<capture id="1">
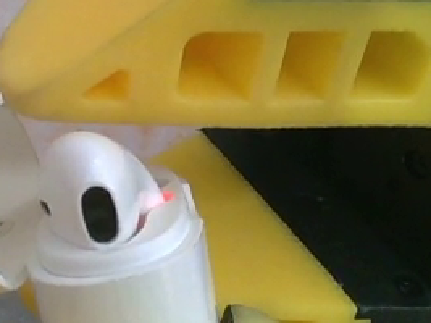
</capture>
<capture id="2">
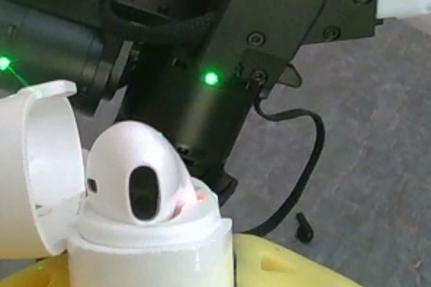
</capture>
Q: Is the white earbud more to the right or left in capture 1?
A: left
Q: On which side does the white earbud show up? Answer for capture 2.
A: left
